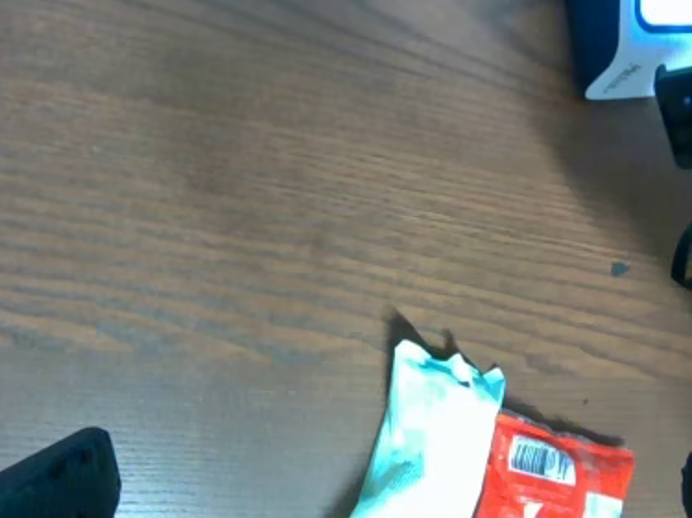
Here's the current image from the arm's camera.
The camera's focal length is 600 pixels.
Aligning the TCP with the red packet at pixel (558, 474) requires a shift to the right.
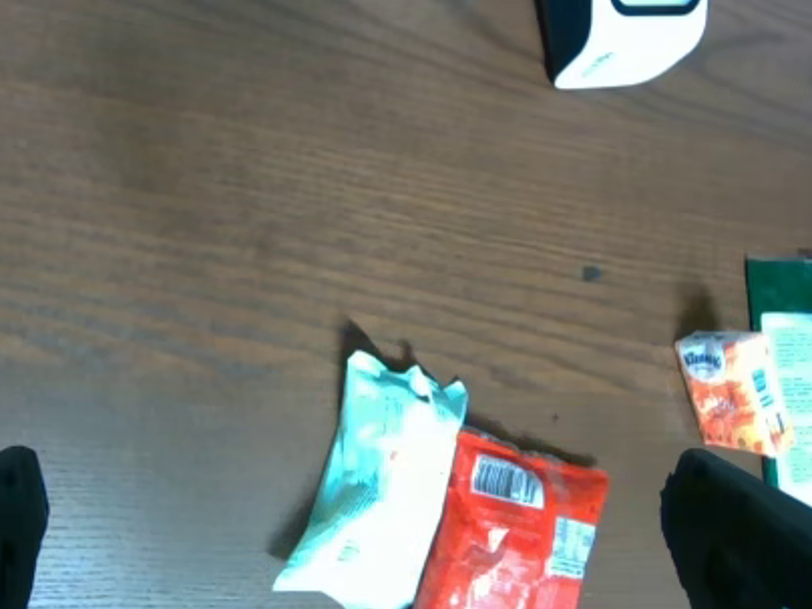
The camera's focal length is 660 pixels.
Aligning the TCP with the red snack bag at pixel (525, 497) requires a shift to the right.
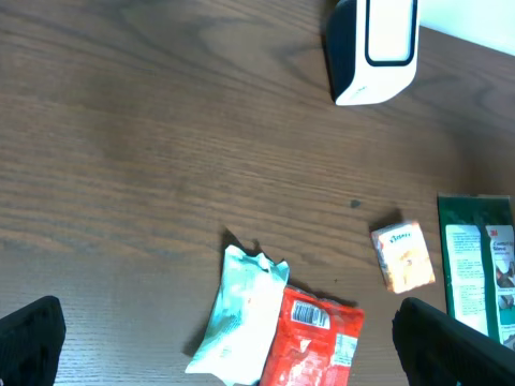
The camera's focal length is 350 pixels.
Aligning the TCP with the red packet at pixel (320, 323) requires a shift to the right.
